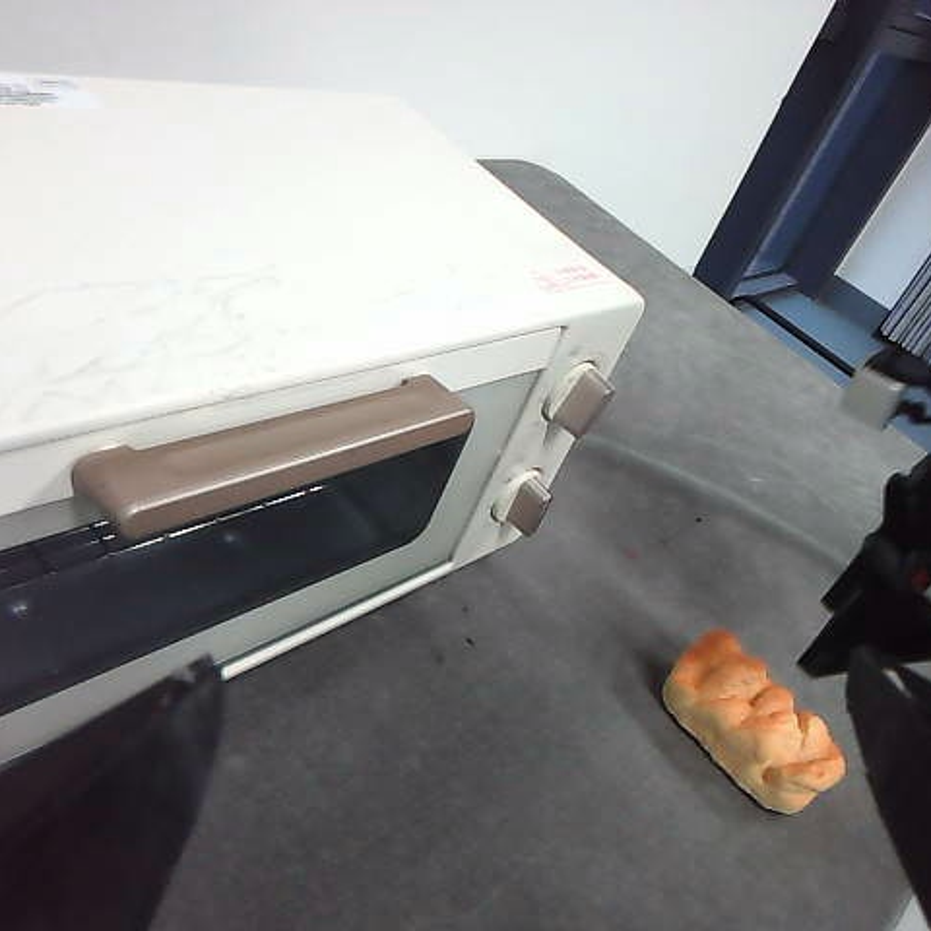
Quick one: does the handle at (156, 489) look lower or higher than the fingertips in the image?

Higher.

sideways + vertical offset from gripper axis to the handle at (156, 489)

10.6 centimeters left / 2.0 centimeters down.

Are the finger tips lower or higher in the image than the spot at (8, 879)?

Higher.

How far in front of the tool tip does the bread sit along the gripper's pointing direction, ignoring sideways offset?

Approx. 28.0 centimeters.

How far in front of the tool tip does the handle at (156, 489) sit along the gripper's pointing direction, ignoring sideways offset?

Approx. 12.0 centimeters.

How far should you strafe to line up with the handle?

10.6 centimeters left.

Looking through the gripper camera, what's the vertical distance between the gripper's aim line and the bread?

23.7 centimeters down.

